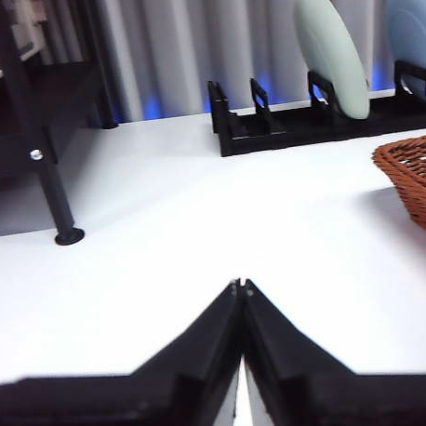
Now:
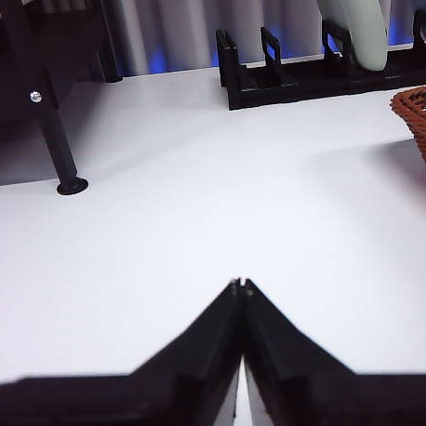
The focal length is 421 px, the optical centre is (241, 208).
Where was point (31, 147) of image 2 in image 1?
[29, 196]
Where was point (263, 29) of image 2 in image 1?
[252, 80]
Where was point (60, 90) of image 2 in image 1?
[60, 146]
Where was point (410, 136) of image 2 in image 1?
[393, 185]
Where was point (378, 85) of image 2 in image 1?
[362, 131]
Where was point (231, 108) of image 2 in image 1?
[223, 155]
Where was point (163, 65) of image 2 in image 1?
[157, 111]
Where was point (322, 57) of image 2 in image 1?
[309, 104]
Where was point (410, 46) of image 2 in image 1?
[392, 92]
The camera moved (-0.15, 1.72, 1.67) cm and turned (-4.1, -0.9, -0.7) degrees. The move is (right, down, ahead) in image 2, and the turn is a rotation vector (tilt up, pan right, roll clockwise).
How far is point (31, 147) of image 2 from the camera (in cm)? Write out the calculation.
Same point in image 1: (29, 196)
Lens distortion: small
With the camera's turn undone = (29, 196) rotated by (4.1, 0.9, 0.7) degrees = (37, 163)
Disparity in y = 163 − 147 = 16 px
Pixels from centre = 163 − 208 = -45 px
Depth = (focal length × move down − pixels from centre × move ahead) ÷ disparity = (421 × 1.72 − (-45) × 1.67) ÷ 16 = (724.12 − (-75.15)) ÷ 16 = 799.27 ÷ 16 = 50.0 cm
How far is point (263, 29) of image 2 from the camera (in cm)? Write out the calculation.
Same point in image 1: (252, 80)
Lens distortion: small
With the camera's turn undone = (252, 80) rotated by (4.1, 0.9, 0.7) degrees = (261, 46)
Disparity in y = 46 − 29 = 17 px
Pixels from centre = 46 − 208 = -162 px
Depth = (focal length × move down − pixels from centre × move ahead) ÷ disparity = (421 × 1.72 − (-162) × 1.67) ÷ 17 = (724.12 − (-270.54)) ÷ 17 = 994.66 ÷ 17 = 58.5 cm
